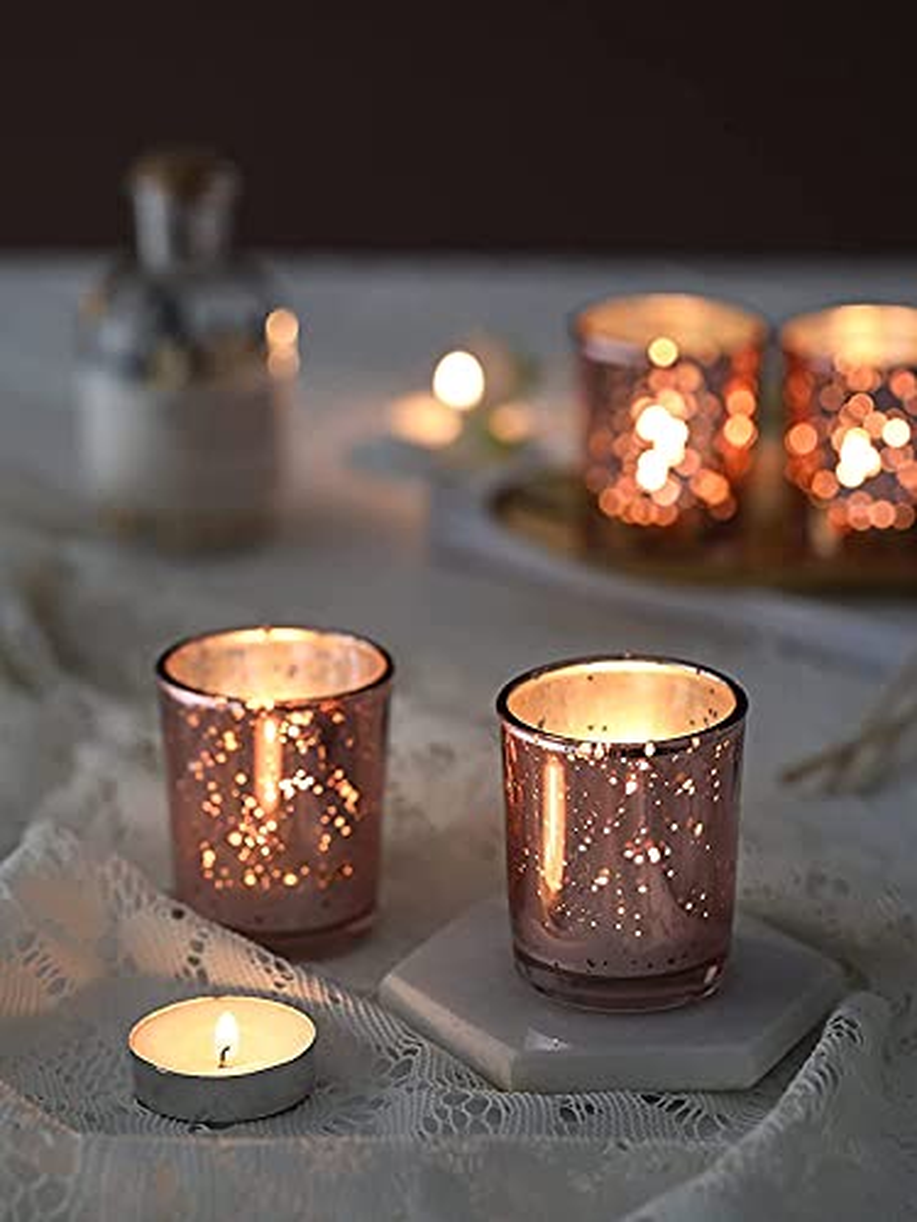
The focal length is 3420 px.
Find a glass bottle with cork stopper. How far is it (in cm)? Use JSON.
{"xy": [187, 370], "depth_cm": 110.8}
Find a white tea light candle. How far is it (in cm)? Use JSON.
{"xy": [223, 1059], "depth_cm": 73.3}
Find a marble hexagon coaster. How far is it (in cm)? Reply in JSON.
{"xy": [610, 1047], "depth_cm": 73.9}
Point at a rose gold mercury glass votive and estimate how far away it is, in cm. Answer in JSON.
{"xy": [622, 827], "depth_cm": 74.4}
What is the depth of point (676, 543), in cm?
108.4
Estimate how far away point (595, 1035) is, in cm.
74.5
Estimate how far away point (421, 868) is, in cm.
85.4
